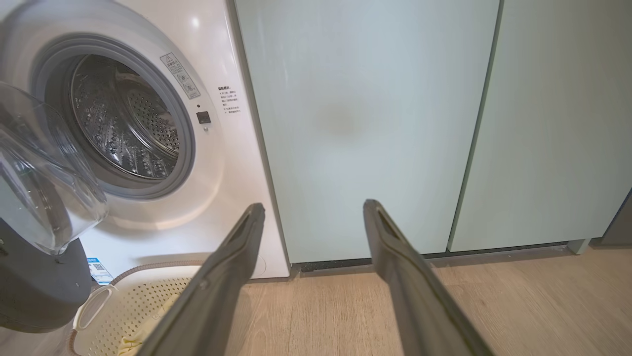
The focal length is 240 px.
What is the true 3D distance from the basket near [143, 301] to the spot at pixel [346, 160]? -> About 635 millimeters.
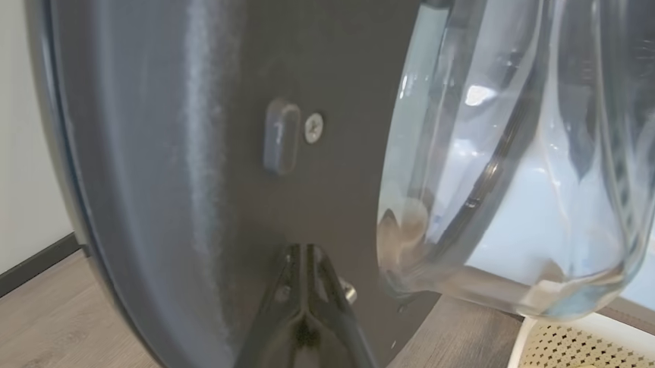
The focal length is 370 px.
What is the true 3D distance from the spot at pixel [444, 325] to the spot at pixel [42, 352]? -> About 694 millimeters.
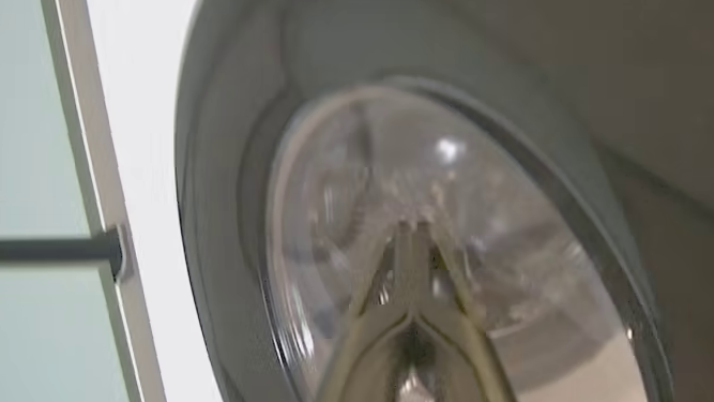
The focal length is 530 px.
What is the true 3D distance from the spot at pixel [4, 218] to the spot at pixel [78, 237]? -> About 71 millimeters.
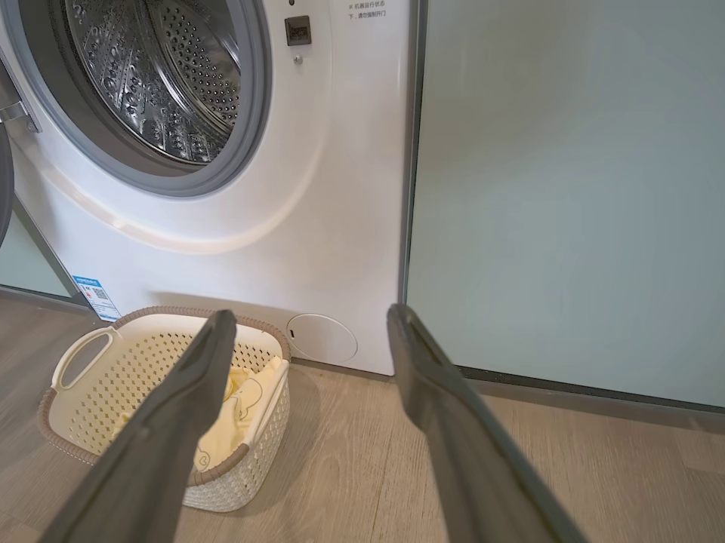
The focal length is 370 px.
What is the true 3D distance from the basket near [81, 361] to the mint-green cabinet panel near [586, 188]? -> About 624 millimeters.
